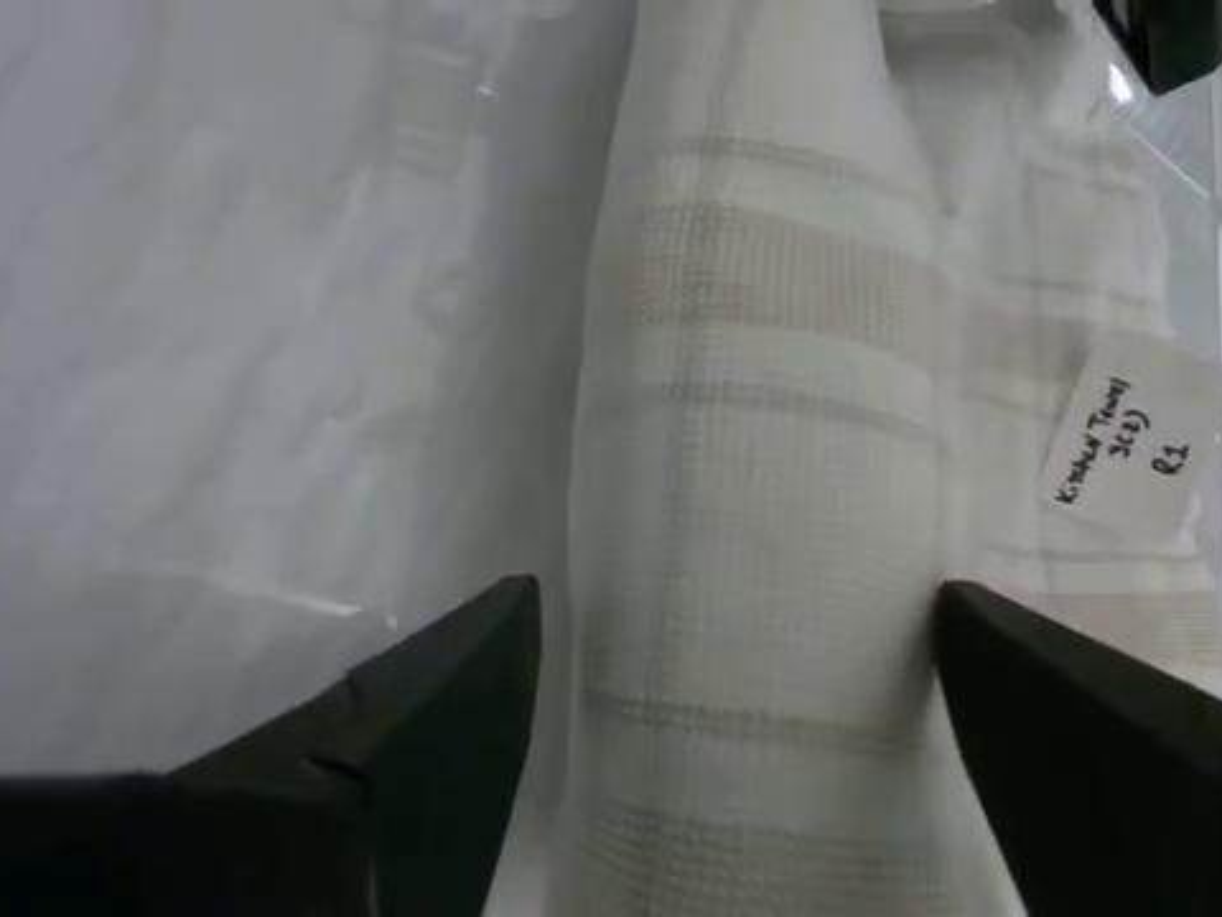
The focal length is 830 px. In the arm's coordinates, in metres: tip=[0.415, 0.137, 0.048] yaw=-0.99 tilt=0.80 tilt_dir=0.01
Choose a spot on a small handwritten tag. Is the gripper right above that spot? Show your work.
Small handwritten tag: pixel (1131, 439)
Where the gripper would land: (748, 604)
Gap right in the image ≈ 0.133 m
Gap up in the image ≈ 0.051 m
Image right, in the arm's axes = (cos(yaw), sin(yaw)) = (cos(-0.99), sin(-0.99)) = (0.549, -0.836)
Image up, in the arm's axes = (-sin(yaw), cos(yaw)) = (0.836, 0.549)
Move = gap right × image right + gap up × image up = 0.133 × (0.549, -0.836) + 0.051 × (0.836, 0.549) = (0.116, -0.083) m
Target = tip + move = (0.415, 0.137) + (0.116, -0.083) = (0.531, 0.054) m
Distance to move = √(0.116² + (-0.083)²) = 0.143 m
Lined up (within 0.02 m)? 0.143 ≥ 0.02, so no
